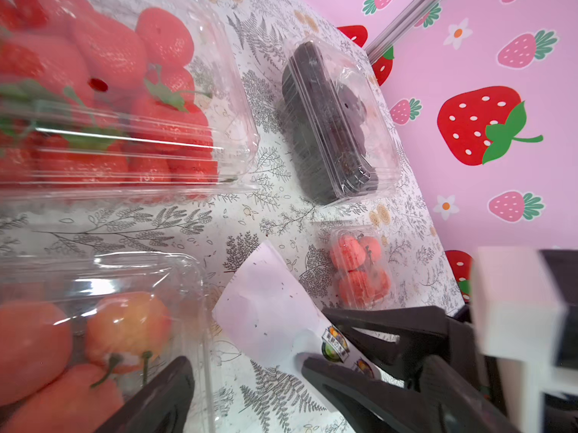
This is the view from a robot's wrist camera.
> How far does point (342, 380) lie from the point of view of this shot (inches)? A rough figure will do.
5 in
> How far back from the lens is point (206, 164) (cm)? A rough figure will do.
22 cm
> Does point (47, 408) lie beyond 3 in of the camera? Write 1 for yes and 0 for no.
1
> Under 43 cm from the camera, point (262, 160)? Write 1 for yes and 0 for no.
1
